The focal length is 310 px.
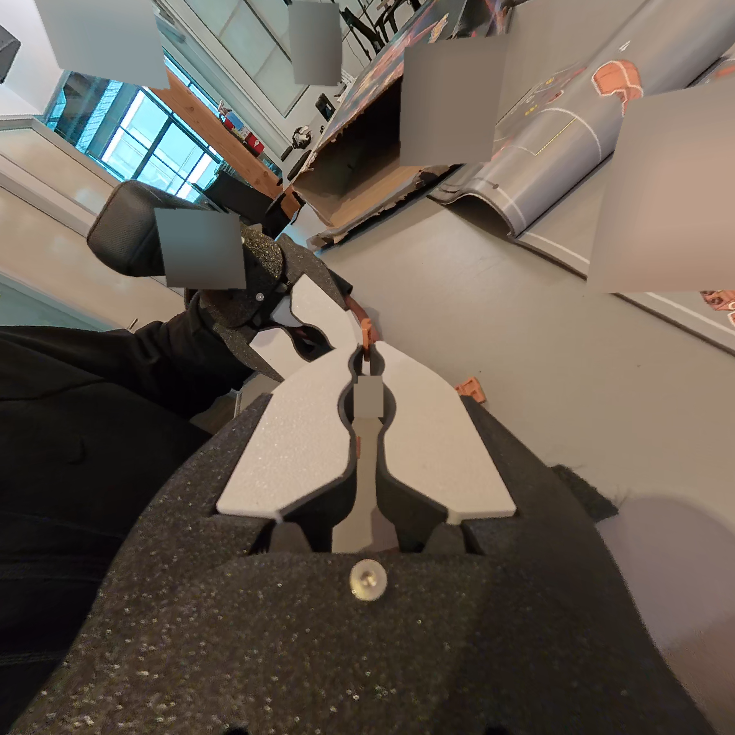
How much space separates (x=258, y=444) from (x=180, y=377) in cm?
37.0

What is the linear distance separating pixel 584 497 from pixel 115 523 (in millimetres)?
287

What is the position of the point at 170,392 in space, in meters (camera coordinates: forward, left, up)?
(0.380, 0.243, -0.031)

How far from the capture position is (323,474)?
0.232ft

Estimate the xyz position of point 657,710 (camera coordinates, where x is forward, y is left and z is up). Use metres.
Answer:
(0.041, -0.038, -0.045)

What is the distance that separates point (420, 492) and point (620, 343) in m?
0.122

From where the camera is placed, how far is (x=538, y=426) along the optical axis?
0.138 m

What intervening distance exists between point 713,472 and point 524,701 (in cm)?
10.6

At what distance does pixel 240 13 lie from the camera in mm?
4680

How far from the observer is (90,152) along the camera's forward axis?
3.651 meters

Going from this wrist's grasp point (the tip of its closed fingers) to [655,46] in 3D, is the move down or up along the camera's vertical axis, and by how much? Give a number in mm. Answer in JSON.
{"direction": "up", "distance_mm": 147}

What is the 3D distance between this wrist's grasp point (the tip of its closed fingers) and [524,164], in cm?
14.2

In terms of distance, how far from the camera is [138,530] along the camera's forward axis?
0.060 metres

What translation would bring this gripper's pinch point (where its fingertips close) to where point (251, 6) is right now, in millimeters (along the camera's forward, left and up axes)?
(4529, 1755, 5458)

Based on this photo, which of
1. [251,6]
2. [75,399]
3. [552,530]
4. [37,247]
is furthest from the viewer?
[251,6]

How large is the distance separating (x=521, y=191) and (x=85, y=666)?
0.762 ft

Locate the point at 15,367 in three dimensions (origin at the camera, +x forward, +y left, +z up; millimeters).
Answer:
(253, 289, 0)

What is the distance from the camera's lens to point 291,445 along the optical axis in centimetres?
7.8

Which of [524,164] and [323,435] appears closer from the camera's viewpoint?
[323,435]

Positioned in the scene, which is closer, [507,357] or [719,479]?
[719,479]

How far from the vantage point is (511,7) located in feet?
1.284

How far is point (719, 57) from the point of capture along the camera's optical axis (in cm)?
15.8

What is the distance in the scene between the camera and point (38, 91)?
296.0 cm

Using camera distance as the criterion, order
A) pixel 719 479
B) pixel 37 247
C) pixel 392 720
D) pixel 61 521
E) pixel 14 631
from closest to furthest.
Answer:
pixel 392 720 < pixel 719 479 < pixel 14 631 < pixel 61 521 < pixel 37 247

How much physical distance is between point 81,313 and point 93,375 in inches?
92.13

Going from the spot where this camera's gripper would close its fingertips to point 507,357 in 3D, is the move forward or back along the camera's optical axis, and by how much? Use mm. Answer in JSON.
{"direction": "forward", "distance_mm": 21}

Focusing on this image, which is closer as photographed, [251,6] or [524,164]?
[524,164]
